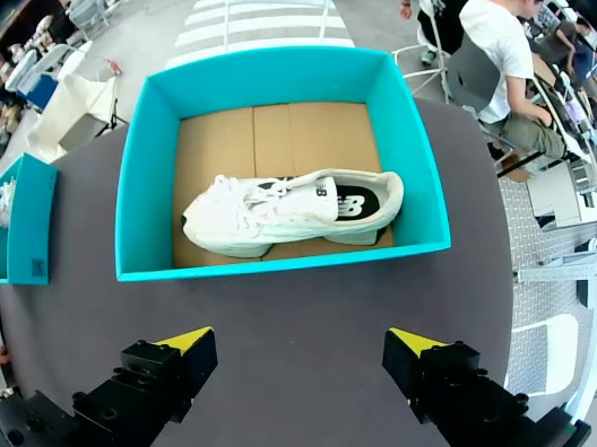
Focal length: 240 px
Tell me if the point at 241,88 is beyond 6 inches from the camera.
yes
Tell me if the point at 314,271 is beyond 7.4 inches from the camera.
yes
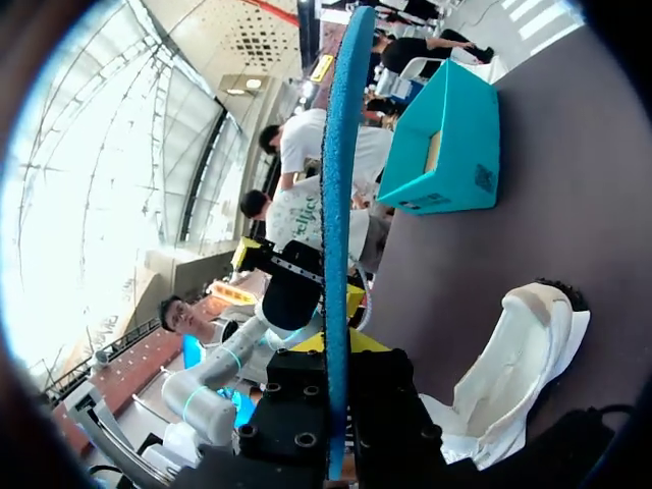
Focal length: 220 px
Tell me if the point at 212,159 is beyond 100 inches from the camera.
yes
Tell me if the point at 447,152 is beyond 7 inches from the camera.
yes
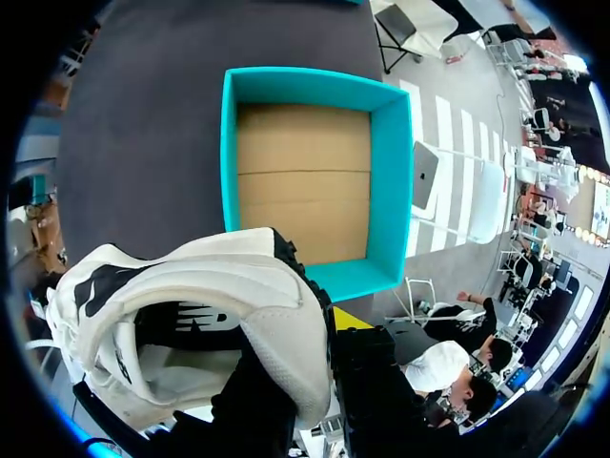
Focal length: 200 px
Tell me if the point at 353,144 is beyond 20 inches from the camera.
no
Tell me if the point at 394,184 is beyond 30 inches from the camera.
no
